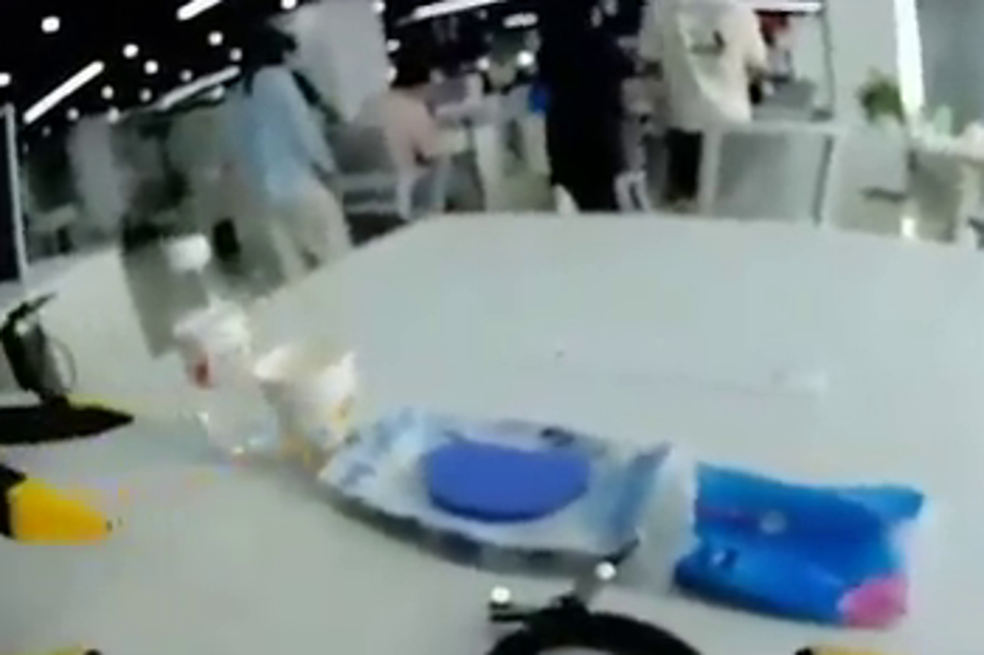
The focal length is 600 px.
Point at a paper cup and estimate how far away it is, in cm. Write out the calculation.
Pixel: (310, 383)
Opposite edges: (271, 406), (355, 406)
Apparent size = 355 − 271 = 84 px
Real size ≈ 6.1 cm
Depth = focal length × real size / apparent size = 600 × 6.1 / 84 = 43.6 cm
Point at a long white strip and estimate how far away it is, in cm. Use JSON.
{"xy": [85, 74], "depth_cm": 384.2}
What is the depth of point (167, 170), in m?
4.508
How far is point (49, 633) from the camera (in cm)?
29.8
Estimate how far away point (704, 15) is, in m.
1.951
